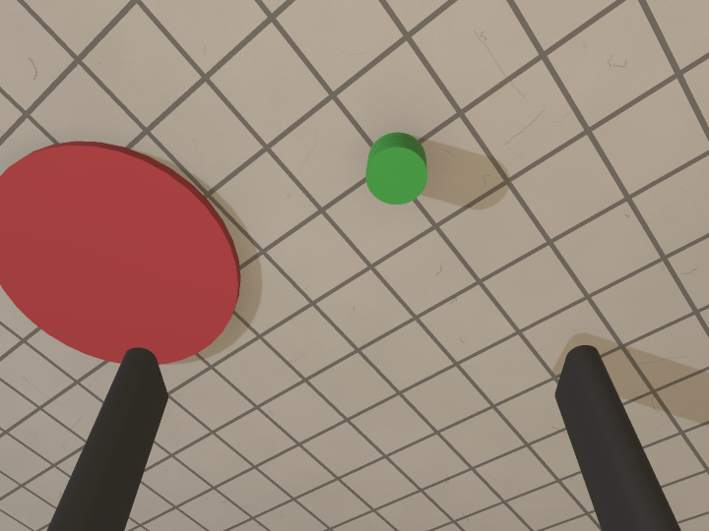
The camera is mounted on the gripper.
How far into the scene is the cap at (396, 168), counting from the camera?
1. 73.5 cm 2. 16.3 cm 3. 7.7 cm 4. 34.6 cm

2

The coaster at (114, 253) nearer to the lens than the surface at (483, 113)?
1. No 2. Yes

1

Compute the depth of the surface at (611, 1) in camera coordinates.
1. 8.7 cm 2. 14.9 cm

2

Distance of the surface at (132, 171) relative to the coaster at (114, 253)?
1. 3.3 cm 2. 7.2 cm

1

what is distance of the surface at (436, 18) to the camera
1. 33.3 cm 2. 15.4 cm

2

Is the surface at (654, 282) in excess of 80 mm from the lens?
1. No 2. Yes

2

